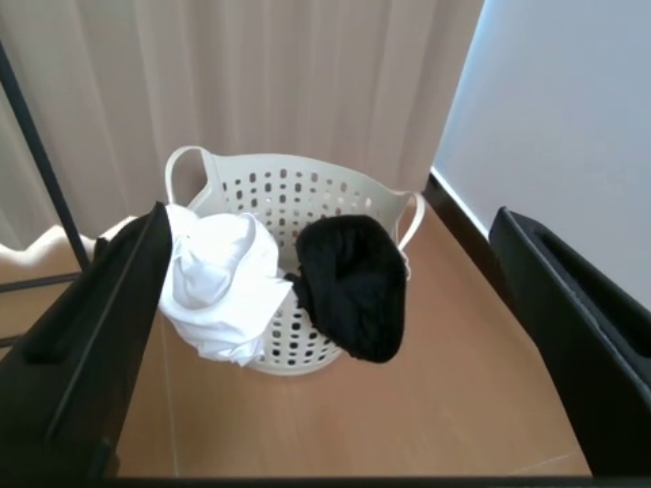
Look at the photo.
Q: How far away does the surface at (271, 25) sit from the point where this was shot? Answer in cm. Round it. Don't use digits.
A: ninety-three centimetres
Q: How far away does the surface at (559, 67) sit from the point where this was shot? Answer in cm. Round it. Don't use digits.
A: eighty-nine centimetres
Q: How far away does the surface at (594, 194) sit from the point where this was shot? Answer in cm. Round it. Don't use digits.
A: eighty-seven centimetres
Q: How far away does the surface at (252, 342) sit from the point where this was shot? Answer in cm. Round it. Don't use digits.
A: seventy-one centimetres
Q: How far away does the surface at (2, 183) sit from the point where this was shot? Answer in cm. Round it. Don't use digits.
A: ninety-six centimetres
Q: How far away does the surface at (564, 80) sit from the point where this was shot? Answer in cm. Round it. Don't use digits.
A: eighty-nine centimetres
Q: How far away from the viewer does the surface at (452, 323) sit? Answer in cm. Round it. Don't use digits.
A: one hundred eight centimetres
